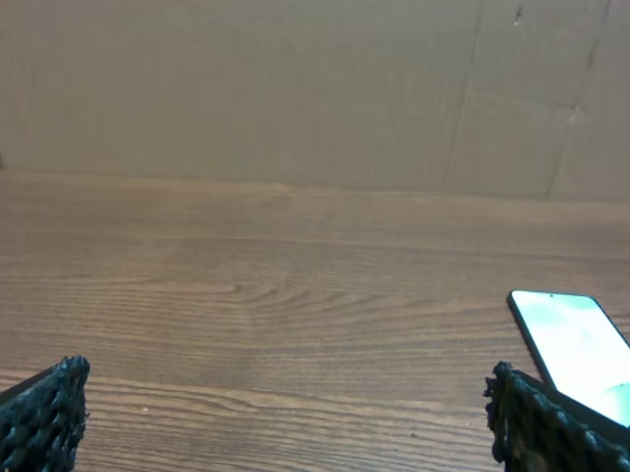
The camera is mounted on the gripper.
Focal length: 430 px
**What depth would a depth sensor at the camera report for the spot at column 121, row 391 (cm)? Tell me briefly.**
29.0 centimetres, roughly.

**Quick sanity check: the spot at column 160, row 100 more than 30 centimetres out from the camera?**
yep

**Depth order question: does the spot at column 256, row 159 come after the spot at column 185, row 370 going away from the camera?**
yep

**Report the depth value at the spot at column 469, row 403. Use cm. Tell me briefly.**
29.9 centimetres or so.

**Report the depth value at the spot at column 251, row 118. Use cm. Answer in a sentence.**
I'd estimate 57.9 centimetres.

